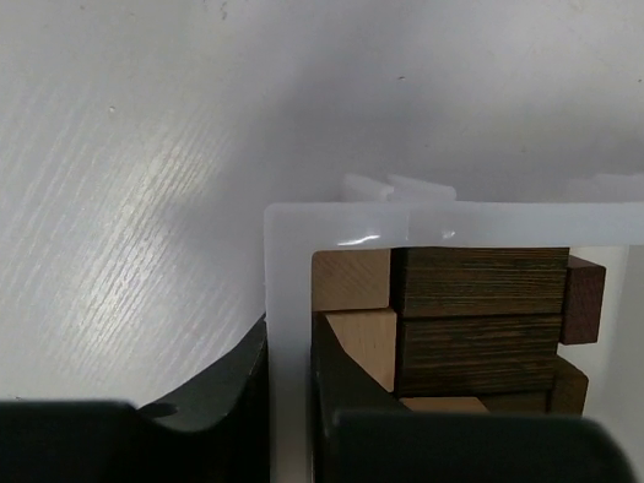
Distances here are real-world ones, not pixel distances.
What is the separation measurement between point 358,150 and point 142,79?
0.078 m

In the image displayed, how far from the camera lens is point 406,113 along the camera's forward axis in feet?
0.581

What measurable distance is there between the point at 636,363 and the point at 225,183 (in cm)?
19.8

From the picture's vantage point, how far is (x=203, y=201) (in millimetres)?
173

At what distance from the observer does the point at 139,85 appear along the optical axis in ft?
0.531

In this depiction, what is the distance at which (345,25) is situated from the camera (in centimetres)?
16.8

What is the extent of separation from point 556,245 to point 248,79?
0.111 metres

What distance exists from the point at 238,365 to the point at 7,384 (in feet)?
0.435

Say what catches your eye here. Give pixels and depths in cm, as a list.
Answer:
- white tray (340, 226): 11.4 cm
- wood blocks (481, 309): 16.4 cm

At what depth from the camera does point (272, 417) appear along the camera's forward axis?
118mm

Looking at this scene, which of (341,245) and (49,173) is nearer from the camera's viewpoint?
(341,245)

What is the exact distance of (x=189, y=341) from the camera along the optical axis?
183mm

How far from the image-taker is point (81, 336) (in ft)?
0.580

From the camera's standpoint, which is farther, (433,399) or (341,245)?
(433,399)

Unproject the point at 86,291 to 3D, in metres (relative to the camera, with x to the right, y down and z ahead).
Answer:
(-0.087, 0.018, 0.174)

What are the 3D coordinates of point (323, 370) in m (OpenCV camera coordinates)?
(0.000, 0.026, 0.095)

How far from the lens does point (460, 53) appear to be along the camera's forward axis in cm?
17.5
